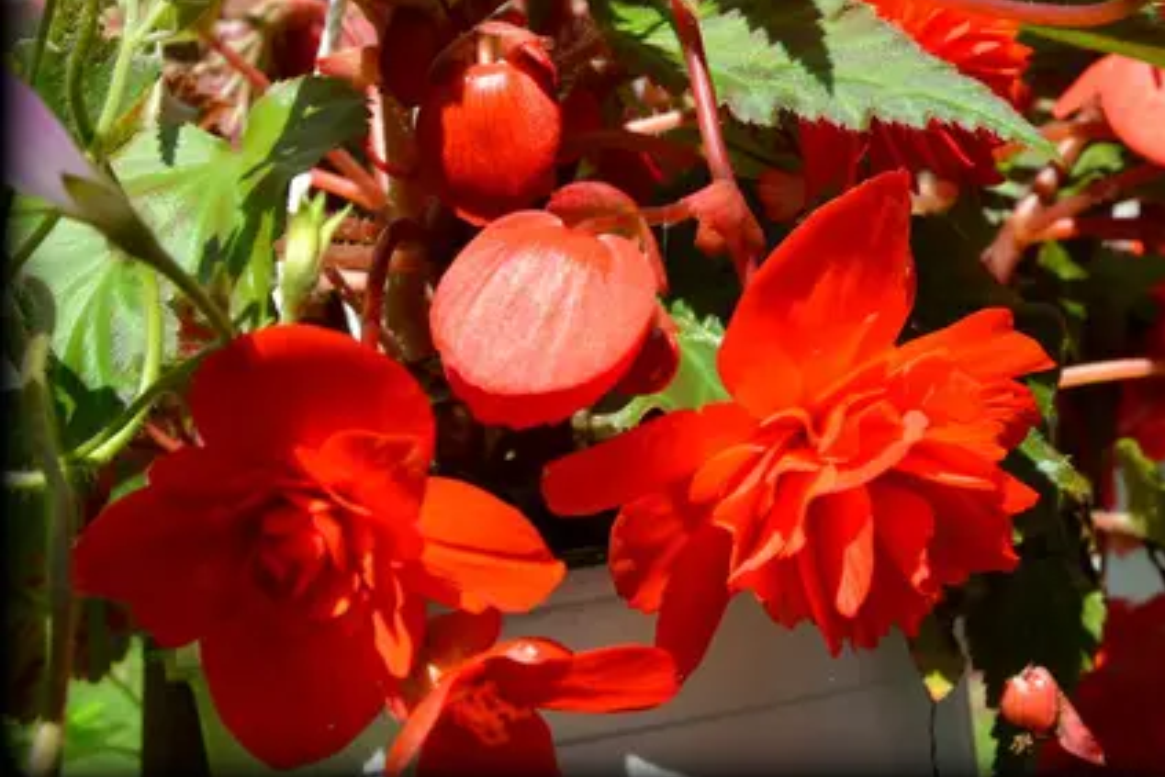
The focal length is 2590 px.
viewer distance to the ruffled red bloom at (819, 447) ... 18.9 inches
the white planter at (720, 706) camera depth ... 22.5 inches
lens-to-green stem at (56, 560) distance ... 17.0 inches
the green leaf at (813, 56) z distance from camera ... 20.8 inches
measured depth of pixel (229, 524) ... 18.8 inches
